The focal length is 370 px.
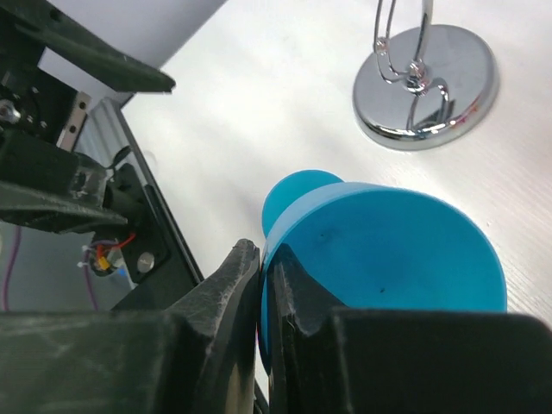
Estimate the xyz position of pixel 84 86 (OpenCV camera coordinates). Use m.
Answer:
(-0.350, -0.221, 0.671)

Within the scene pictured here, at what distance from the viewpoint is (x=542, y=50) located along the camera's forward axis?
0.36 m

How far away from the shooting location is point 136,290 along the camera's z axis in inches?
19.89

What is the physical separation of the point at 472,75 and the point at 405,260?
0.31 m

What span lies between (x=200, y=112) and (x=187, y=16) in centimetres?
23.4

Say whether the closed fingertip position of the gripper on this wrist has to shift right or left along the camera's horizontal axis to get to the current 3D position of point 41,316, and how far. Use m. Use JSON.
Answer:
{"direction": "left", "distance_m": 0.016}

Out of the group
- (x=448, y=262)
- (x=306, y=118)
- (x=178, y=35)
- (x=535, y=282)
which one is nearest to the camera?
(x=448, y=262)

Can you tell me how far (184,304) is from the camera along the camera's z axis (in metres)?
0.08

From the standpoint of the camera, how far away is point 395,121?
394mm

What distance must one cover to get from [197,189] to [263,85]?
172 mm

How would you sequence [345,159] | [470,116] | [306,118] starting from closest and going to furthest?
[470,116] → [345,159] → [306,118]

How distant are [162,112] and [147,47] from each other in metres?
0.16

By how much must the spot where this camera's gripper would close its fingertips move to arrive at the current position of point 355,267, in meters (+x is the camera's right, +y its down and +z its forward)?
(0.039, 0.008, 0.008)

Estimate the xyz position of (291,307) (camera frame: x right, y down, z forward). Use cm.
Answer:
(0.4, 2.2, 8.3)

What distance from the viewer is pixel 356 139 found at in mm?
428

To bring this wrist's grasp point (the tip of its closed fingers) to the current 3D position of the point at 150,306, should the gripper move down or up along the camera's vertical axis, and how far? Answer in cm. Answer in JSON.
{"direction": "down", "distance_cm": 11.3}

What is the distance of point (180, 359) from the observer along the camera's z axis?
0.132 ft

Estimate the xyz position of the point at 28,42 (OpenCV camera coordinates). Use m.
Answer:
(-0.160, -0.107, 0.235)

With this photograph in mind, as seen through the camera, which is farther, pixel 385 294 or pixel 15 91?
pixel 15 91

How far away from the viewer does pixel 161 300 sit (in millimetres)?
479

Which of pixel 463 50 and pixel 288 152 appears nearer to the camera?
pixel 463 50

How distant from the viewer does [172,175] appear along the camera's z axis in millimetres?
552

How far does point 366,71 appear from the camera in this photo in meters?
0.43

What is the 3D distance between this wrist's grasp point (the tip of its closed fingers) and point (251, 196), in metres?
0.32

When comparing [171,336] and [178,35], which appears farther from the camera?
[178,35]

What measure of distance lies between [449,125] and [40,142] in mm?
358

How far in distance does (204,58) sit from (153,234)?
0.30 m
